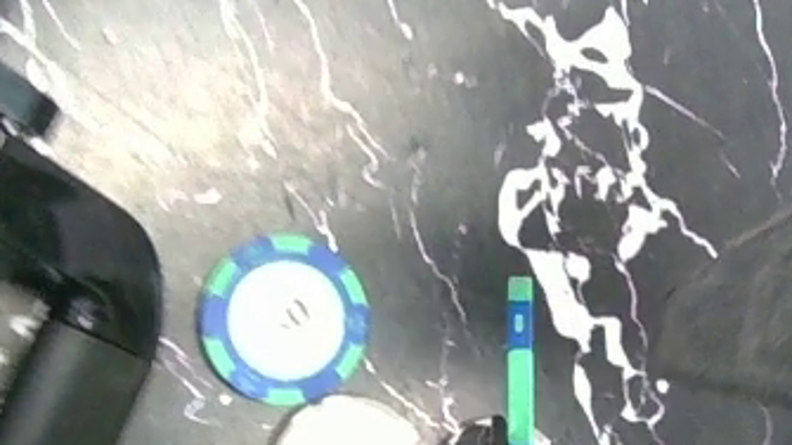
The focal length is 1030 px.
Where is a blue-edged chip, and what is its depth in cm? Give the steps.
Location: (284, 315)
Edges: (283, 235), (283, 405)
Apparent size = 405 - 235 = 170 px
Real size ~ 4.0 cm
Distance from the camera = focal length * real size / apparent size = 1030 * 4.0 / 170 = 24.2 cm
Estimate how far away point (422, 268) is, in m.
0.260
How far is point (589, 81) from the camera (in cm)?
28.5
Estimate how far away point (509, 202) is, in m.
0.273
